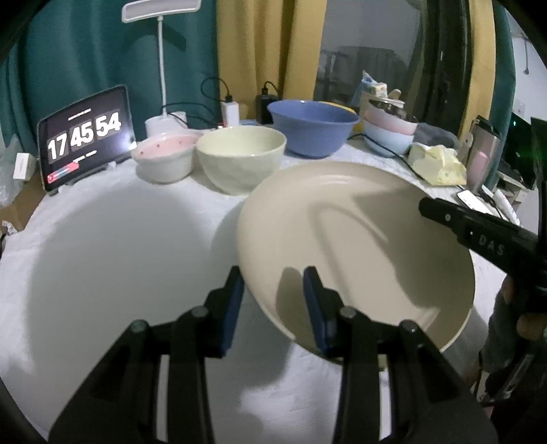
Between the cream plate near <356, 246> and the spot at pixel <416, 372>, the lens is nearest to the spot at pixel <416, 372>.
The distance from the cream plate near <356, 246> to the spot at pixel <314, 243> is 4.0 cm.
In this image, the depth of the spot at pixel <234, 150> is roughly 31.1 cm.
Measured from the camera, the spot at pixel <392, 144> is 34.7 cm away.
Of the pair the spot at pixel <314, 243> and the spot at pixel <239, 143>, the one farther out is the spot at pixel <239, 143>.
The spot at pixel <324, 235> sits 17.3 cm from the camera.
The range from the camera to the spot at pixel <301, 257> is 15.1 cm.
